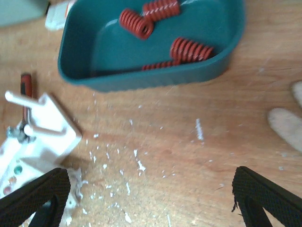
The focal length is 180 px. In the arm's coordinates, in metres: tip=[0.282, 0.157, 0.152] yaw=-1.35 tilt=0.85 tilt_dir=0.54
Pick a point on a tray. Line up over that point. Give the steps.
Tray: at (142, 78)
Where the gripper would land: (192, 175)
Gap right in the picture ≈ -0.041 m
Gap up in the picture ≈ 0.108 m
Picture right, in the arm's axes = (cos(yaw), sin(yaw)) = (cos(-1.35), sin(-1.35)) = (0.219, -0.976)
Picture up, in the arm's axes = (-sin(yaw), cos(yaw)) = (0.976, 0.219)
Move = gap right · picture right + gap up · picture up = -0.041 · (0.219, -0.976) + 0.108 · (0.976, 0.219) = (0.096, 0.064) m
Goal = tip + move = (0.282, 0.157) + (0.096, 0.064) = (0.378, 0.221) m
Length of the move = √(0.096² + 0.064²) = 0.115 m
Lined up to begin with (within 0.02 m)? 0.115 ≥ 0.02, so no
